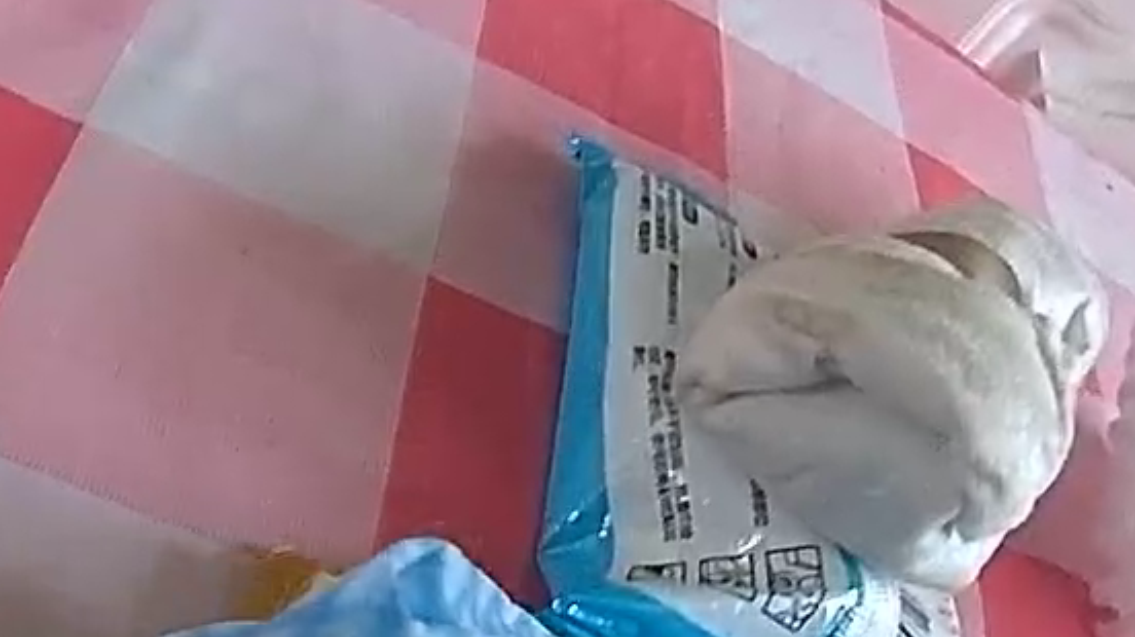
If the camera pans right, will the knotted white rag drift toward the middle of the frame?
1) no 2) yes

2)

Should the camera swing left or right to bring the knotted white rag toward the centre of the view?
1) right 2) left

1)

